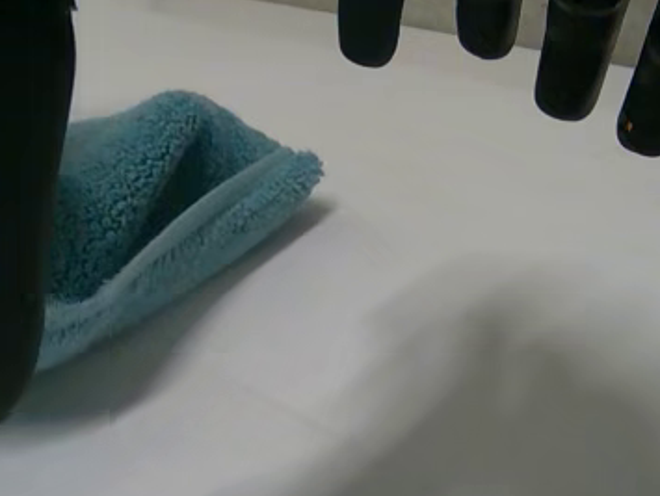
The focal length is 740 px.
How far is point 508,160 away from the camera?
407mm

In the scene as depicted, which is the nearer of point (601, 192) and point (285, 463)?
point (285, 463)

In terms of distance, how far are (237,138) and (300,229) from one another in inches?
1.85

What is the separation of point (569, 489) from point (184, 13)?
2.289 feet

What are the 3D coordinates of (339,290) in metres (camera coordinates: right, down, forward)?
(0.003, 0.016, 0.271)

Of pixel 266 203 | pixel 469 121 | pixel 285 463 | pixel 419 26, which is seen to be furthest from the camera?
pixel 419 26

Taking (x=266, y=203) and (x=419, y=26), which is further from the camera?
(x=419, y=26)

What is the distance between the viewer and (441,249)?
0.994 ft

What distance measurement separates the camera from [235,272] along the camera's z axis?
0.276m

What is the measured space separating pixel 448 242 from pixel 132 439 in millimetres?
162

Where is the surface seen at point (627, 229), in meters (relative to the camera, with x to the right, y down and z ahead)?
(0.134, -0.008, 0.329)

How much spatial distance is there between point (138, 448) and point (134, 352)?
42 millimetres

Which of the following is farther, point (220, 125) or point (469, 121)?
point (469, 121)

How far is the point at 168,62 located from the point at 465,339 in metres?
0.435

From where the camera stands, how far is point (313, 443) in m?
0.199

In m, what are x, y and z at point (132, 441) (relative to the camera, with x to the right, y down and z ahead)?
(-0.054, 0.053, 0.198)

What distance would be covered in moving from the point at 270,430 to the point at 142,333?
0.203ft

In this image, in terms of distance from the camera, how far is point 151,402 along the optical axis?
0.212 meters

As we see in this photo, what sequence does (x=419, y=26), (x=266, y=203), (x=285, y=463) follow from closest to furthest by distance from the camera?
1. (x=285, y=463)
2. (x=266, y=203)
3. (x=419, y=26)

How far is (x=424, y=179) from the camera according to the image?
1.230ft

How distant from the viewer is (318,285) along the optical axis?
0.272 m

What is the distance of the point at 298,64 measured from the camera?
1.965ft

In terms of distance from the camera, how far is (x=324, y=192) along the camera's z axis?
1.158 feet
